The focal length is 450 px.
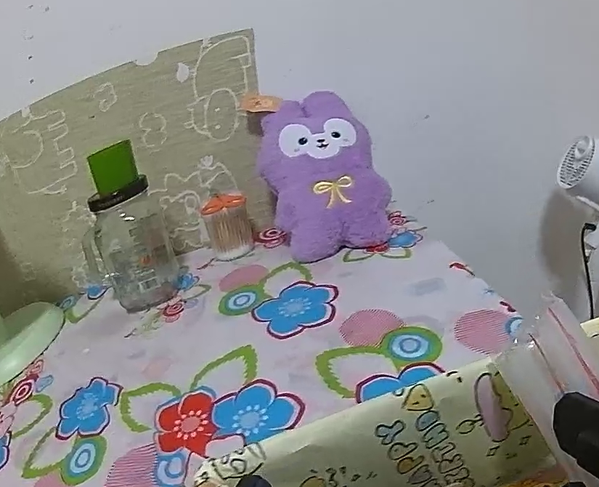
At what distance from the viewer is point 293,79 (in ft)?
1.890

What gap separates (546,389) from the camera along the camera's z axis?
12.6 cm

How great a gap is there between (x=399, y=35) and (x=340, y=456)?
57.3 cm

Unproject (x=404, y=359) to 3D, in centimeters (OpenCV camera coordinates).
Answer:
(7.8, 8.6, 31.9)

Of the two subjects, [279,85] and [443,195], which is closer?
[279,85]

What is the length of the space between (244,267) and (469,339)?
0.944ft

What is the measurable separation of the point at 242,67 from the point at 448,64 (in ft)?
0.930

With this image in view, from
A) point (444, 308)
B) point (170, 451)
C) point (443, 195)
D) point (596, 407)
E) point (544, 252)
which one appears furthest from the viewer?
point (544, 252)

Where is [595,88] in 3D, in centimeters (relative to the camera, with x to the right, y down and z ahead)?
(47.6, -30.7, 62.6)

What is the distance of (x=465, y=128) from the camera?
2.074 feet

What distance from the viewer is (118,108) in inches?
21.60

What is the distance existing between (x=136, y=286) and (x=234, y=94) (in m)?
0.271

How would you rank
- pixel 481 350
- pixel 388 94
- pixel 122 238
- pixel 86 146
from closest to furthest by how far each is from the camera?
1. pixel 481 350
2. pixel 122 238
3. pixel 86 146
4. pixel 388 94

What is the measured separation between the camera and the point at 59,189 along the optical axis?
1.860ft

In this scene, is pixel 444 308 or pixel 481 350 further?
pixel 444 308

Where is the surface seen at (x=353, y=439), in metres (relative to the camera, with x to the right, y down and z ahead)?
(0.018, 0.070, 0.149)

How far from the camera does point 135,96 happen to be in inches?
21.58

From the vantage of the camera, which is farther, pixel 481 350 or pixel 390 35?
pixel 390 35

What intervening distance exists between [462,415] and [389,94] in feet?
1.728

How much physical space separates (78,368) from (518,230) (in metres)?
0.694

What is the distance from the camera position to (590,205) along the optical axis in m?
0.539

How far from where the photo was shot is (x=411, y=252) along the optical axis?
0.478 metres

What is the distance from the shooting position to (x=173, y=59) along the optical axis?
0.541 m
